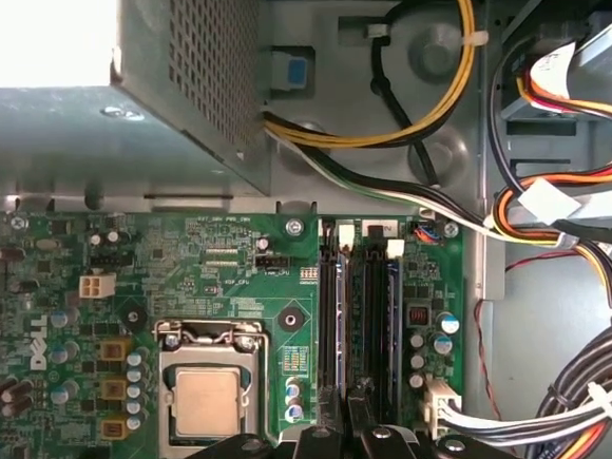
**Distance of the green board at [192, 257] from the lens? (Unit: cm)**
About 19.9 cm from the camera.

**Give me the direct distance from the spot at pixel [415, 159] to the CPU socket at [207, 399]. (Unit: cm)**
Estimated: 15.0 cm.

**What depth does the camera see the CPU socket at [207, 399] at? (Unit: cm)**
19.0 cm.

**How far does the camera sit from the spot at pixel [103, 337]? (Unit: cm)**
Close to 19.8 cm.

